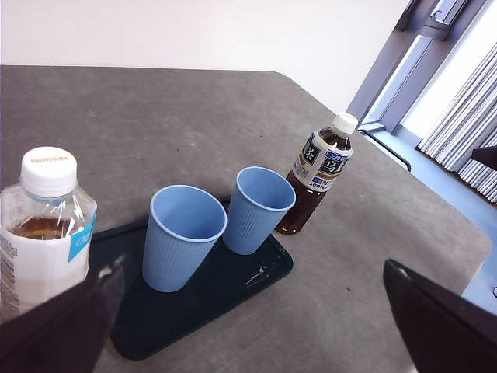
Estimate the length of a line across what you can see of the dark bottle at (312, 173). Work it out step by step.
Physical size ≈ 21.4 cm
Endpoints: (278, 230), (350, 114)
Size in the image = √((350 − 278)² + (230 − 114)²) = 137 px
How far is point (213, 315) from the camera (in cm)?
41.5
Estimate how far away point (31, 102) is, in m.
0.589
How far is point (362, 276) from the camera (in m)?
0.571
